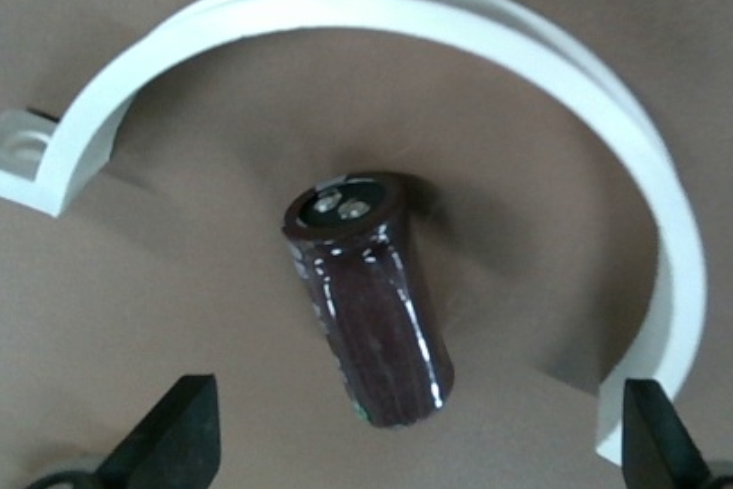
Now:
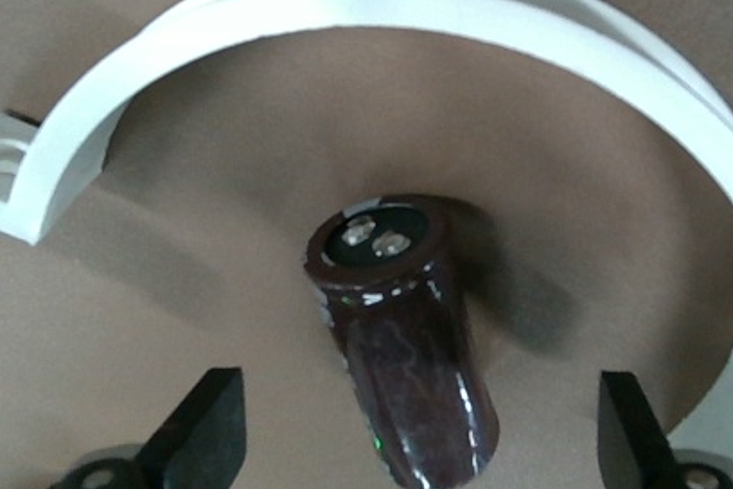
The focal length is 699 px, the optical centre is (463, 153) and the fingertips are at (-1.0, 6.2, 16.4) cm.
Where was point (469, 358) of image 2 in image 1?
[424, 306]
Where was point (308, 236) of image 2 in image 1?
[286, 206]
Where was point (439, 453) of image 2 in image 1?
[400, 391]
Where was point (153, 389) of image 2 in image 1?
[154, 355]
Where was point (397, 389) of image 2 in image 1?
[362, 334]
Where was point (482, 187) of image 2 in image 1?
[432, 163]
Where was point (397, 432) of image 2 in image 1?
[364, 372]
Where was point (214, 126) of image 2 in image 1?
[205, 117]
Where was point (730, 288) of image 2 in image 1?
[640, 248]
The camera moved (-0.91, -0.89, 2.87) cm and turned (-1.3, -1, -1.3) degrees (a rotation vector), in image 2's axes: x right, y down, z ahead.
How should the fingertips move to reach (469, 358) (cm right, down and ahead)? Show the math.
Same point in image 1: (424, 306)
Lens distortion: small
With the camera's turn undone = (424, 306) rotated by (1.3, 1, 1.3) degrees = (433, 289)
Disparity in y = 289 - 358 = -69 px
Pixels from centre = 289 - 153 = 136 px
Depth = (focal length * move down - pixels from centre * move ahead) / disparity = (699 * (-0.89) - 136 * 2.87) / (-69) = (-622.11 - 390.32) / (-69) = -1012.43 / (-69) = 14.7 cm
Right of the camera = (x - centre x) * depth / focal length = (469 - 463) * 14.7 / 699 = 0.1 cm
Down from the camera = (y - centre y) * depth / focal length = (358 - 153) * 14.7 / 699 = 4.3 cm
From the fingertips = (right, down, depth) - fingertips = (0.1, 4.3, 14.7) - (-1.0, 6.2, 16.4) = (1.1, -1.9, -1.7) cm
Between the fingers? no
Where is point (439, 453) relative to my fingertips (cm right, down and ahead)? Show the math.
Same point in image 1: (400, 391)
Lens distortion: small
With the camera's turn undone = (400, 391) rotated by (1.3, 1, 1.3) degrees = (408, 372)
Disparity in y = 372 - 453 = -81 px
Pixels from centre = 372 - 153 = 219 px
Depth = (focal length * move down - pixels from centre * move ahead) / disparity = (699 * (-0.89) - 219 * 2.87) / (-81) = (-622.11 - 628.53) / (-81) = -1250.64 / (-81) = 15.4 cm
Right of the camera = (x - centre x) * depth / focal length = (439 - 463) * 15.4 / 699 = -0.5 cm
Down from the camera = (y - centre y) * depth / focal length = (453 - 153) * 15.4 / 699 = 6.6 cm
From the fingertips = (right, down, depth) - fingertips = (-0.5, 6.6, 15.4) - (-1.0, 6.2, 16.4) = (0.5, 0.4, -1.0) cm
Between the fingers? yes
